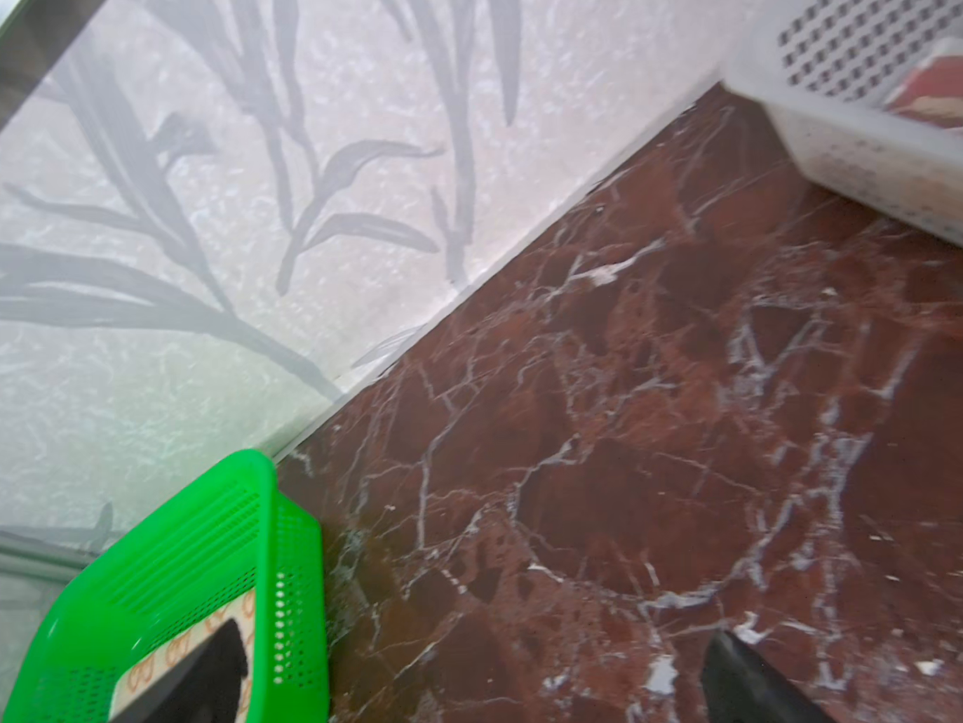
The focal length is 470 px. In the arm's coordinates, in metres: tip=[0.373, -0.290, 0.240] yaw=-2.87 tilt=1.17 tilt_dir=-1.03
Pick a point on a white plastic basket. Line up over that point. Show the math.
White plastic basket: at (839, 38)
Going straight down, the gripper lands at: (690, 722)
Offset right in the picture ~ 0.207 m
Offset up in the picture ~ 0.355 m
Picture right, in the arm's axes = (cos(yaw), sin(yaw)) = (cos(-2.87), sin(-2.87)) = (-0.963, -0.268)
Picture up, in the arm's axes = (-sin(yaw), cos(yaw)) = (0.268, -0.963)
Move = offset right * picture right + offset up * picture up = 0.207 * (-0.963, -0.268) + 0.355 * (0.268, -0.963) = (-0.104, -0.397) m
New position = tip + move = (0.373, -0.290) + (-0.104, -0.397) = (0.269, -0.687) m
Length of the move = sqrt((-0.104)**2 + (-0.397)**2) = 0.410 m
Lined up before the move (within 0.02 m)? 0.410 >= 0.02, so no
